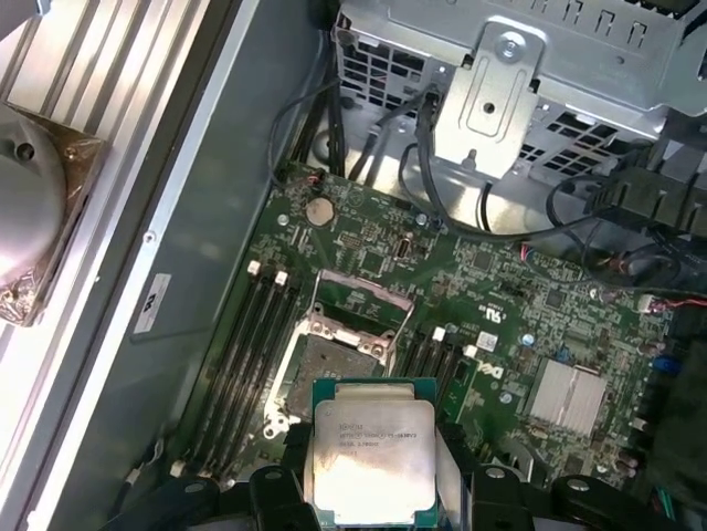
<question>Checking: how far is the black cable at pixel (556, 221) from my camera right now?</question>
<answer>30.3 centimetres</answer>
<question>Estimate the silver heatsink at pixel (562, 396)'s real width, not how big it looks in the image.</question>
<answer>4.8 centimetres</answer>
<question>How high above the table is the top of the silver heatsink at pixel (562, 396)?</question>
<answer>2.6 centimetres</answer>
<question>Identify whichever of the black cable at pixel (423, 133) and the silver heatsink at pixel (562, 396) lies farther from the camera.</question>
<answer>the silver heatsink</answer>
